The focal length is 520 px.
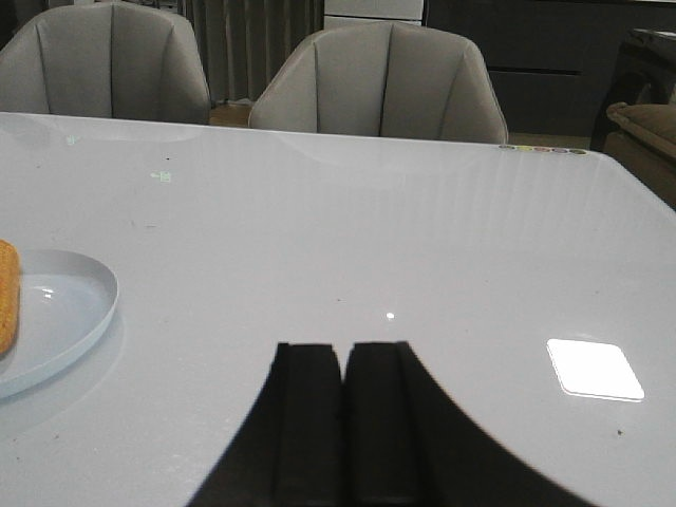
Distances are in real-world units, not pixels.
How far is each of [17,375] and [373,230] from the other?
0.36 meters

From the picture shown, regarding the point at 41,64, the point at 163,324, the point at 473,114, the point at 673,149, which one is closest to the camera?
the point at 163,324

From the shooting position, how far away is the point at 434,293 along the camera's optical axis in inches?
18.60

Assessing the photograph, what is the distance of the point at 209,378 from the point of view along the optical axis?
1.194ft

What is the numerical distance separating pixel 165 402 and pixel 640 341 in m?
0.37

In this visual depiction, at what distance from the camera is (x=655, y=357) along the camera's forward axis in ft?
1.33

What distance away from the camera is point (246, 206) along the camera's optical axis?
0.62 m

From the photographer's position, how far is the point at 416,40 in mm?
997

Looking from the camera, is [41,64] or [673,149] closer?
[41,64]

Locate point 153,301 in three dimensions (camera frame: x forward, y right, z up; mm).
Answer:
(443, -153, -51)

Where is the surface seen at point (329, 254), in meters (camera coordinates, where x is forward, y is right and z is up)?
(0.528, -0.006, -0.013)

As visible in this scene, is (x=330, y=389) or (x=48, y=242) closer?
(x=330, y=389)

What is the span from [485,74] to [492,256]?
1.893 feet

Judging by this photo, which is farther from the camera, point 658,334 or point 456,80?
point 456,80

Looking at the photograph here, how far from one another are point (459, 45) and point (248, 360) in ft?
2.76

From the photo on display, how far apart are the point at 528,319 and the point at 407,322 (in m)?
0.10

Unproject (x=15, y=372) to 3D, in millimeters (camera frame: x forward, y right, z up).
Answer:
(362, -220, -90)

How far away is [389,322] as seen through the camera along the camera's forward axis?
0.43 metres

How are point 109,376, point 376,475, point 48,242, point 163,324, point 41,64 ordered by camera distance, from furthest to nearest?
1. point 41,64
2. point 48,242
3. point 163,324
4. point 109,376
5. point 376,475

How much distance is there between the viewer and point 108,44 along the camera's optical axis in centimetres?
112.4

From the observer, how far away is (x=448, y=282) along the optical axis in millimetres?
488

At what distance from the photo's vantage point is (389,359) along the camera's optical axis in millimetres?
103

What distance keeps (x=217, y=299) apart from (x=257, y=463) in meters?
0.39
